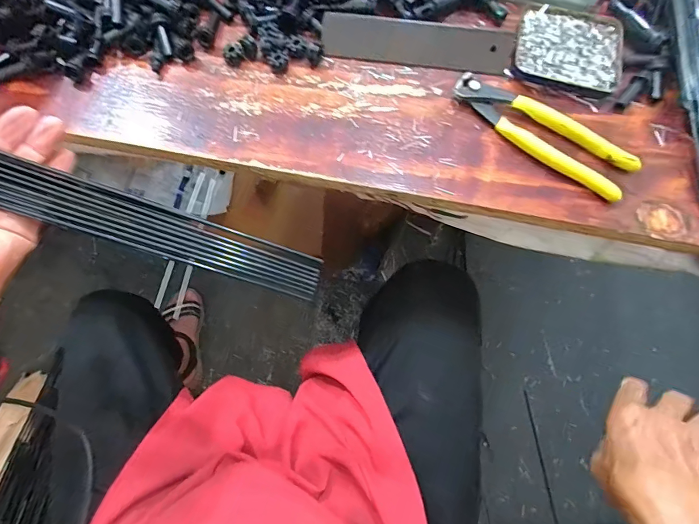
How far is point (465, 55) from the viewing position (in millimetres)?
426

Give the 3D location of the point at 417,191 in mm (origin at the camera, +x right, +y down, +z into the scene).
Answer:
(57, -60, 363)

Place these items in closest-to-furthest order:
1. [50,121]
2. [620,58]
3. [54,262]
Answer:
[50,121], [620,58], [54,262]

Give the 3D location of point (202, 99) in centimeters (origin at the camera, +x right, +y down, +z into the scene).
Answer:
(-14.0, -15.3, 38.9)

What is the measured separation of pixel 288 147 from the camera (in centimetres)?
37.4

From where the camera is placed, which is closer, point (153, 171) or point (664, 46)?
point (664, 46)

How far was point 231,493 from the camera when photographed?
0.359m

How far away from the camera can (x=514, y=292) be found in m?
1.116

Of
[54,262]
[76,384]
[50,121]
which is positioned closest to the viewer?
[50,121]

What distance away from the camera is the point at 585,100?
411 millimetres

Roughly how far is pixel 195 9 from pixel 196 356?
2.441 feet

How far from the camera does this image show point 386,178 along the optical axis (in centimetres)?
36.6

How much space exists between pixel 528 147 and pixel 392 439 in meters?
0.301

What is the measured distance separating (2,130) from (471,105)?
36.8 centimetres

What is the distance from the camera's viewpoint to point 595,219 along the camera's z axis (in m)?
0.364

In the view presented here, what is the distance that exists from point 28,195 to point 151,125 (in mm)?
143

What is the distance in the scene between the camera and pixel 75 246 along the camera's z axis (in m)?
1.046

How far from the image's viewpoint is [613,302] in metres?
1.079

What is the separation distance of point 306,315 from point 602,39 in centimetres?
77.6

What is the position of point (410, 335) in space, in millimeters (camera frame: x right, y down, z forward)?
(67, 82, 464)

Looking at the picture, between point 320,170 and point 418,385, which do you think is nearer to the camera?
point 320,170

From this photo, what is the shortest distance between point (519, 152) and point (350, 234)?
1.725 feet

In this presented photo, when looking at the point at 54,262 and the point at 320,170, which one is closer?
the point at 320,170
